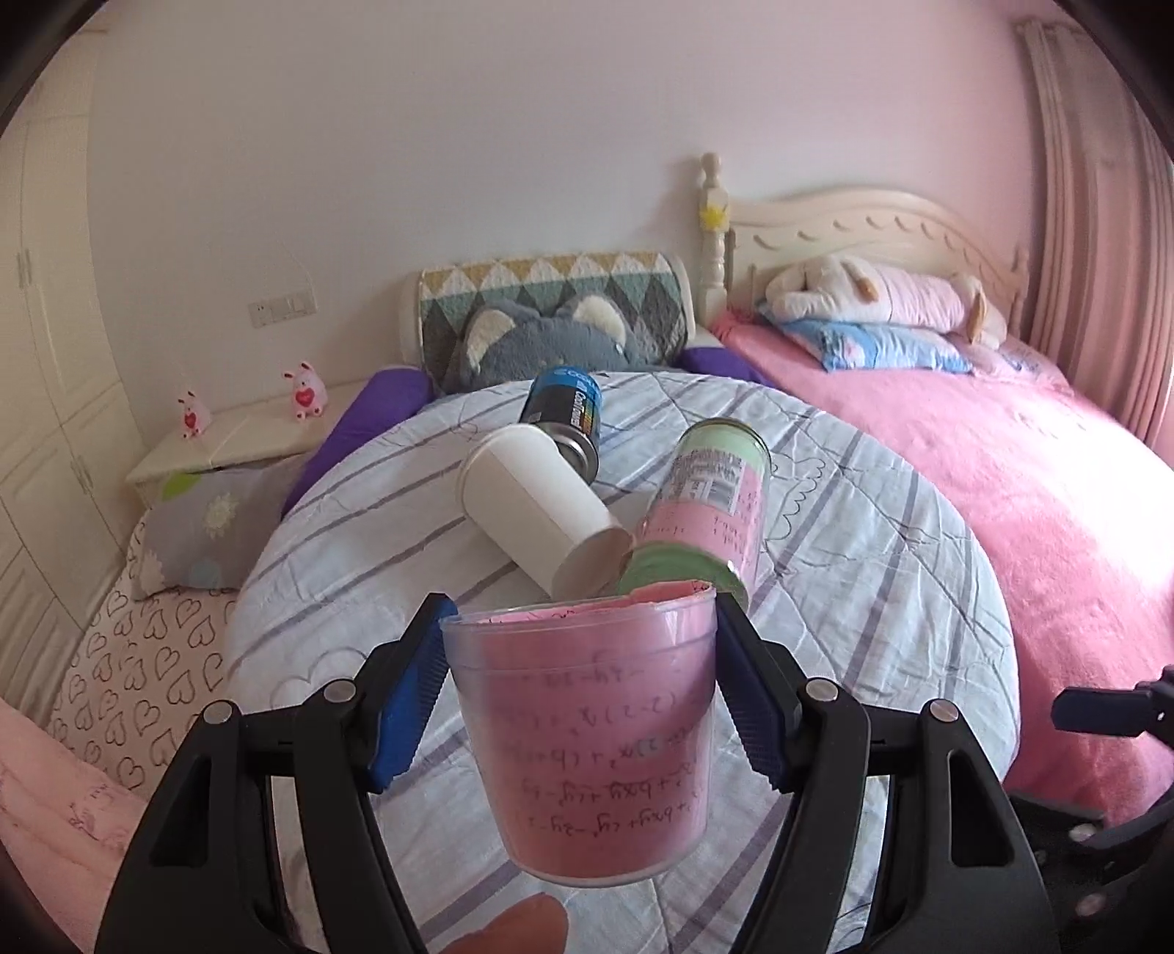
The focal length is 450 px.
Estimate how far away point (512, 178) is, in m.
1.03
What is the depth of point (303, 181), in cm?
93.0
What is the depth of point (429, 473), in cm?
36.4
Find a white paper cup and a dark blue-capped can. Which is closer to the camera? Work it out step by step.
White paper cup: at (519, 492), depth ~ 24.3 cm
Dark blue-capped can: at (564, 402), depth ~ 32.8 cm
Comparison: 24.3 < 32.8
Closer: white paper cup
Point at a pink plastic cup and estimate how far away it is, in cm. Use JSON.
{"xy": [585, 704], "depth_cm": 8.0}
